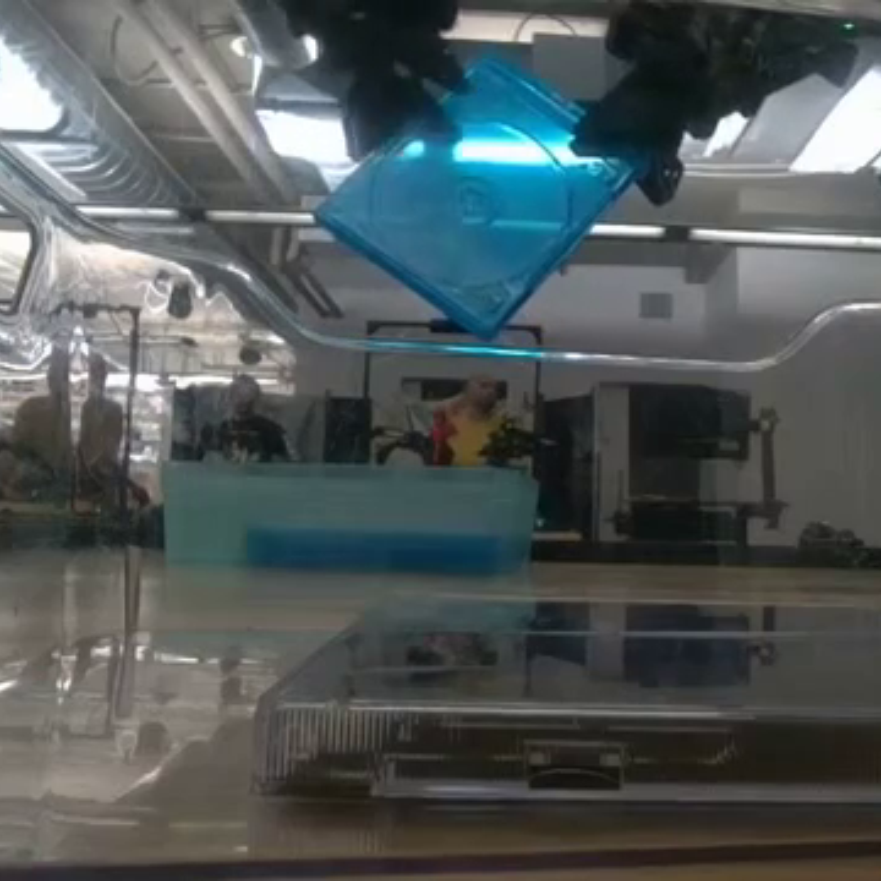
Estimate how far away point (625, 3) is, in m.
0.548
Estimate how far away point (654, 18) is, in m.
0.542
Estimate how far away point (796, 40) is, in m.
0.544
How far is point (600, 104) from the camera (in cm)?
51.7
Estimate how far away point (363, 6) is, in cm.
48.2
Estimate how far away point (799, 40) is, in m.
0.544
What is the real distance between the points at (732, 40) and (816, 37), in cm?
12.1
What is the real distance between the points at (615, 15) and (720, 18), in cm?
10.4
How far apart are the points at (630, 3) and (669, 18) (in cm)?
3.0
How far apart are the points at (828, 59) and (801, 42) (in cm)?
3.5
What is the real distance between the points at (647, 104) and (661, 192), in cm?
9.2
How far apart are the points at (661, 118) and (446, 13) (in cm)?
18.8
